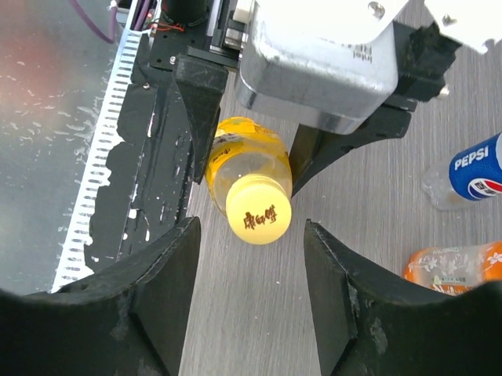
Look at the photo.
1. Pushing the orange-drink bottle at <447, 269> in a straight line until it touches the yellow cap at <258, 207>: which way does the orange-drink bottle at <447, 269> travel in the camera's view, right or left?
Left
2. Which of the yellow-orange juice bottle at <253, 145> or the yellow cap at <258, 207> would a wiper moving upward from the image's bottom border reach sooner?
The yellow cap
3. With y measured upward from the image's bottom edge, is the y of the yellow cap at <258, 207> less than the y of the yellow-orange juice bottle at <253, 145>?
Yes
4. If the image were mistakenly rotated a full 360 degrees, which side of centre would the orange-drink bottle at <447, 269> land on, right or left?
Right
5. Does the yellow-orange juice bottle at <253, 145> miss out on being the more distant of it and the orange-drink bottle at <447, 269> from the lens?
Yes
